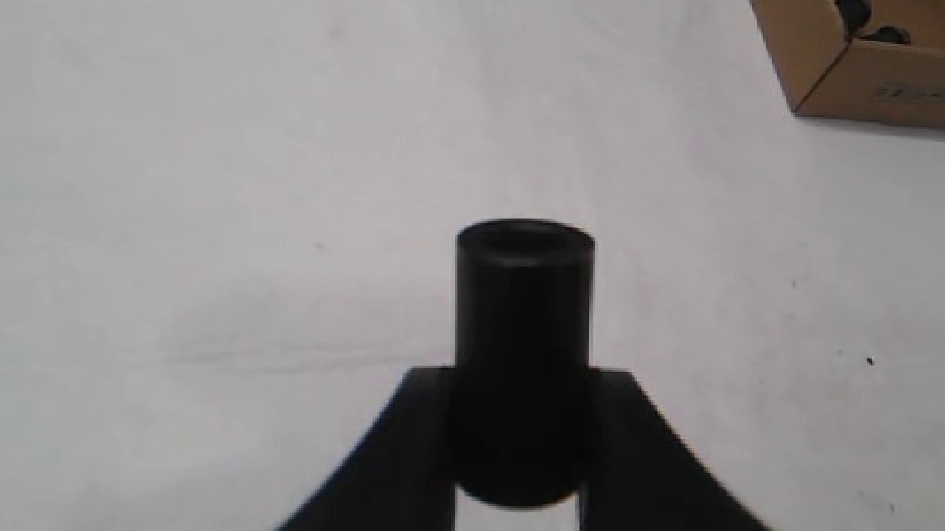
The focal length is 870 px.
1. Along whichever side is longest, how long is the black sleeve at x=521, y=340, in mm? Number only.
39
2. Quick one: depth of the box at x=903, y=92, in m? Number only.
0.42
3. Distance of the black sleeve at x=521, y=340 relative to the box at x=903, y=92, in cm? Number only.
37
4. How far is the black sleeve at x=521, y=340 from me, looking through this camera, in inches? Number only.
4
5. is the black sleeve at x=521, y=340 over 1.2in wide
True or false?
false
